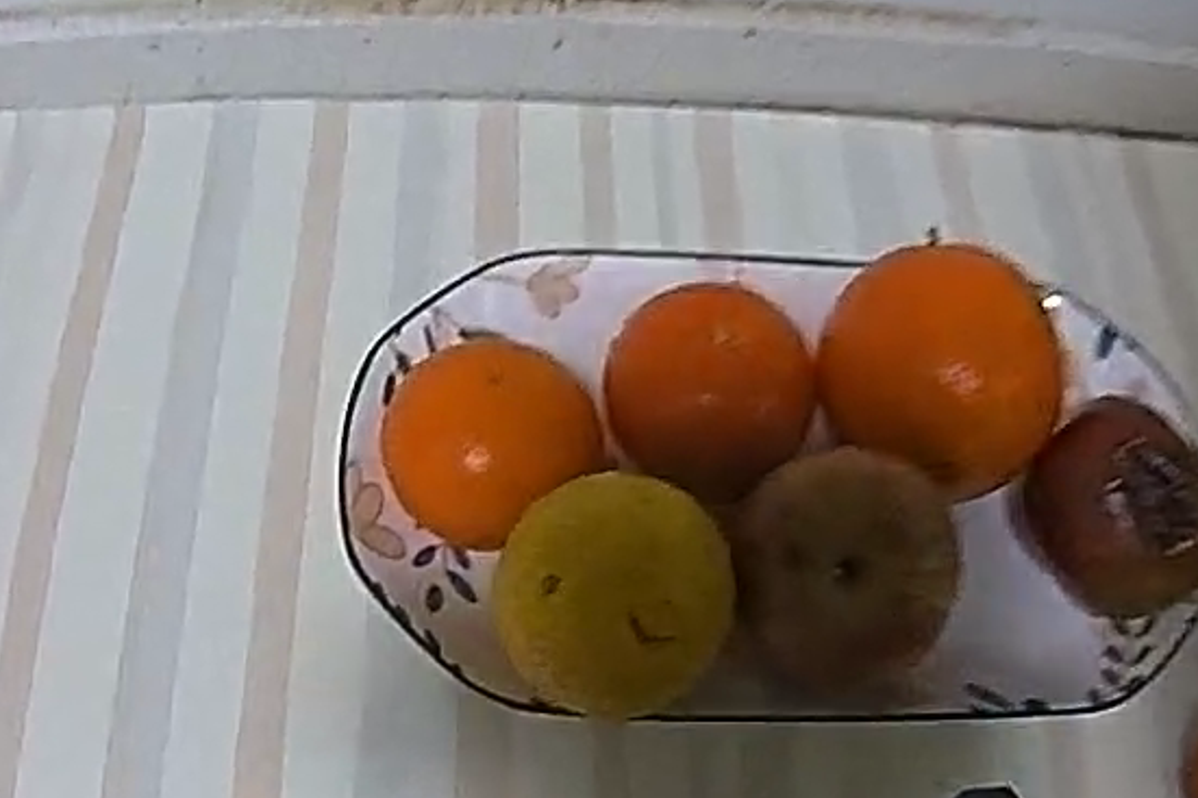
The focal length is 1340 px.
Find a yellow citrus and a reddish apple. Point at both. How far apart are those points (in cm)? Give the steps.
Yellow citrus: pixel (612, 592), depth ≈ 31.6 cm
Reddish apple: pixel (840, 568), depth ≈ 32.8 cm
Offset in the image plane ≈ 6.0 cm
Depth offset = 32.8 − 31.6 = 1.2 cm
Straight-line distance = √(offset in the image plane² + depth offset²) = √(6.0² + 1.2²) = 6.1 cm
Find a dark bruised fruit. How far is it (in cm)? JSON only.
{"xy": [1129, 503], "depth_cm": 33.8}
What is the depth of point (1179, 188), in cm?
48.3
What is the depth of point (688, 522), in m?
0.329
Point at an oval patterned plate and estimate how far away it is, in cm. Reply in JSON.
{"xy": [422, 581], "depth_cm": 38.2}
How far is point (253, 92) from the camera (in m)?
0.500
